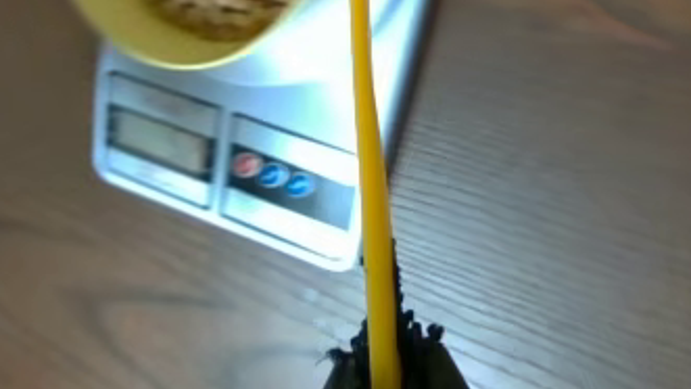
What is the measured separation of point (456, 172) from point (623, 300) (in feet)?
0.298

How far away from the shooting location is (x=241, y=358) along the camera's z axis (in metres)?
0.373

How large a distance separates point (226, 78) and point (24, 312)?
0.752 feet

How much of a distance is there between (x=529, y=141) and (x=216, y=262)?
176mm

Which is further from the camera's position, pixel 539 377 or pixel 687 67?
pixel 539 377

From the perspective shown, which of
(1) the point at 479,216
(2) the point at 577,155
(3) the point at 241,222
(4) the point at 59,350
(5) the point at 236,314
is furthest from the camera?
(4) the point at 59,350

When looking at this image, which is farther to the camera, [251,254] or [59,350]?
[59,350]

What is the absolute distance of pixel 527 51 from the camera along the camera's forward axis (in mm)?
282

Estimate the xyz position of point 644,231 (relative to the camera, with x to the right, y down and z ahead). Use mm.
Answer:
(126, 15, 281)

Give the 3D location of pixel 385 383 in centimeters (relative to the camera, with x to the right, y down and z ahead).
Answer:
(0.5, 2.2, 7.9)

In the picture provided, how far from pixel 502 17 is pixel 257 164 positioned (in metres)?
0.129

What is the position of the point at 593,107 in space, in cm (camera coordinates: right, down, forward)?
(10.4, -3.6, 27.7)

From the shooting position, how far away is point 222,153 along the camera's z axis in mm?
327

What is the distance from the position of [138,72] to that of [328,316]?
15.3 cm

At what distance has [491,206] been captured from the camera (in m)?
0.303

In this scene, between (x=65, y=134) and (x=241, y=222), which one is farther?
(x=65, y=134)

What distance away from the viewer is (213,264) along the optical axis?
0.367 meters

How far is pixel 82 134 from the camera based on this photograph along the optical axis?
0.380 metres

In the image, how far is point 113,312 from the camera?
1.313 feet

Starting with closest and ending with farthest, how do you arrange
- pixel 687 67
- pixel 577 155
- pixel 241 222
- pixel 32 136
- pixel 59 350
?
pixel 687 67
pixel 577 155
pixel 241 222
pixel 32 136
pixel 59 350

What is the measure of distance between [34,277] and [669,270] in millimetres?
351

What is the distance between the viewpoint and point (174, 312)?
38.4 centimetres

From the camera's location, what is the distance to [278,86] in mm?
302
